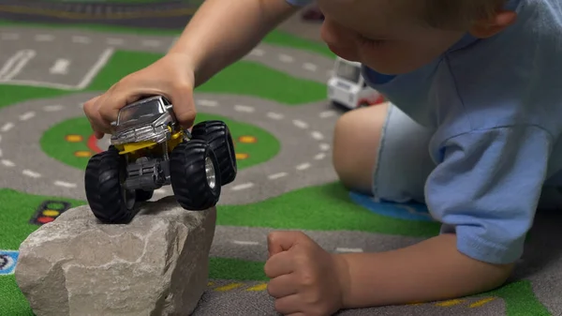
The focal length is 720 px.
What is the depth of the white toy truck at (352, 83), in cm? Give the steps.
Endpoints: (328, 98), (384, 98)
Real span ≈ 8.9 cm
Span in the image = 384 − 328 = 56 px
Depth = focal length × real span ÷ span in the image = 720 × 8.9 ÷ 56 = 114.4 cm
